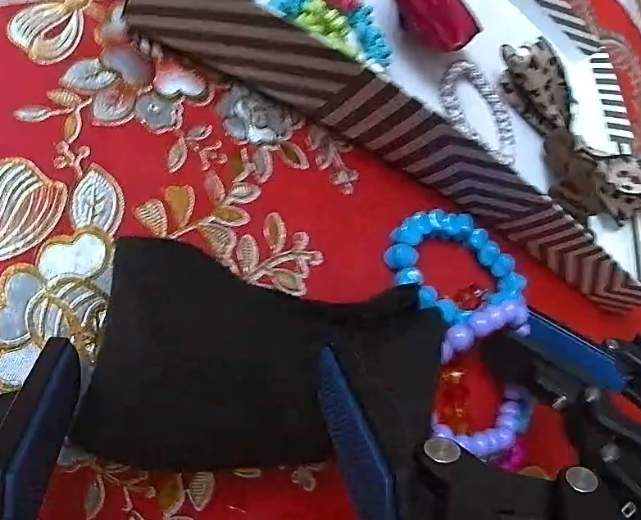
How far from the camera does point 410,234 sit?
0.610ft

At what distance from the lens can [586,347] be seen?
188 mm

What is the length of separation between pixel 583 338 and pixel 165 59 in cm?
19.5

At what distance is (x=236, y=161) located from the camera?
0.527 ft

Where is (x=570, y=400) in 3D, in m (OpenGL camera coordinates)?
(0.095, -0.051, -0.165)

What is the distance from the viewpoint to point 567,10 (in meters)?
0.34

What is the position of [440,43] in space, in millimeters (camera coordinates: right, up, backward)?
(58, 94, -209)

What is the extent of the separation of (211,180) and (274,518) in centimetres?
10.6

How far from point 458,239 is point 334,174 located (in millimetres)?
63

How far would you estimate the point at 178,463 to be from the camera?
0.11 meters

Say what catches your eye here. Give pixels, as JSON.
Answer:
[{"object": "black cloth band", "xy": [236, 360]}]

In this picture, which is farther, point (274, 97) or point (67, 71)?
point (274, 97)

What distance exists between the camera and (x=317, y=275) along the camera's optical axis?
0.17 m

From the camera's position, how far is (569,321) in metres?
0.26

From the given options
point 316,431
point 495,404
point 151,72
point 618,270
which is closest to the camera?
point 316,431

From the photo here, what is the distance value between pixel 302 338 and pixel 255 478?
49mm

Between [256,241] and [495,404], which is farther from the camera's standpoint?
[495,404]

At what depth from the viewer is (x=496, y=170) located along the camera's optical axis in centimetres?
18.7
